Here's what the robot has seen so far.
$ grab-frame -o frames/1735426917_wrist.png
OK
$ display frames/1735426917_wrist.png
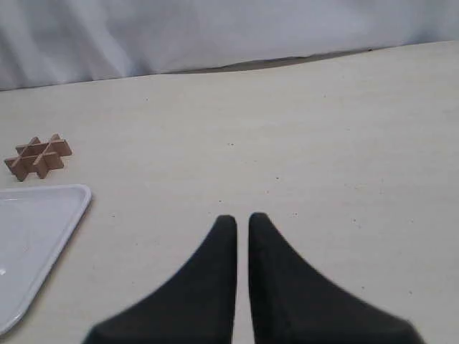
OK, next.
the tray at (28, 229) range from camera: 40.5 cm
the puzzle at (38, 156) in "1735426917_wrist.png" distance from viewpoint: 49.0 cm
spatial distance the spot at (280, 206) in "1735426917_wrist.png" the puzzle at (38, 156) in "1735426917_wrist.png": 34.0 cm
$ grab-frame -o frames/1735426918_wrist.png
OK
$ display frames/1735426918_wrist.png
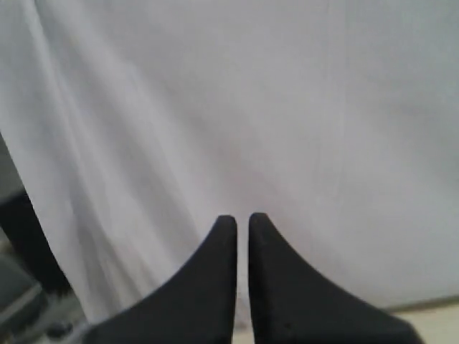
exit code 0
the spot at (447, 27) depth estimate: 46.9 cm
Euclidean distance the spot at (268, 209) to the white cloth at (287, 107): 18.1 cm
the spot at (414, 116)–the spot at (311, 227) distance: 23.4 cm
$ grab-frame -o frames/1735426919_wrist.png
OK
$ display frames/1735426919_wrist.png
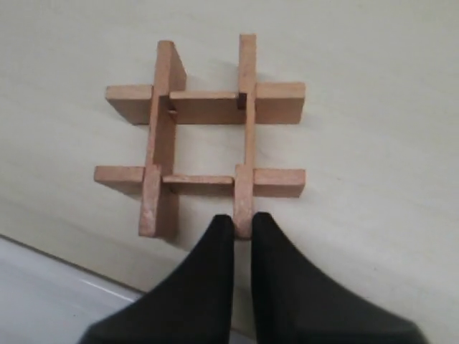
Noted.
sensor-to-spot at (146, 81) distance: 16.7 cm
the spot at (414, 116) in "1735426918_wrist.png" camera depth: 50.5 cm
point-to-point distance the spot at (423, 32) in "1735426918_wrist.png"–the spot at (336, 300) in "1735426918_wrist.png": 51.4 cm
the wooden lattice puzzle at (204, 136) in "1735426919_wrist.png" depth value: 15.7 cm
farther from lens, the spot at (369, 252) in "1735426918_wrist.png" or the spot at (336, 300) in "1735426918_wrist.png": the spot at (369, 252) in "1735426918_wrist.png"
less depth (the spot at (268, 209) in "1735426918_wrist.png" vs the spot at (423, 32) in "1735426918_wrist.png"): the spot at (423, 32) in "1735426918_wrist.png"
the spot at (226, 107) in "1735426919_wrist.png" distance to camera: 14.2 cm
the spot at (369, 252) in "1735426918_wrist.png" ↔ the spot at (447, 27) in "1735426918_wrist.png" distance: 34.7 cm
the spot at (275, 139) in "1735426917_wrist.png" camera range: 47.2 cm
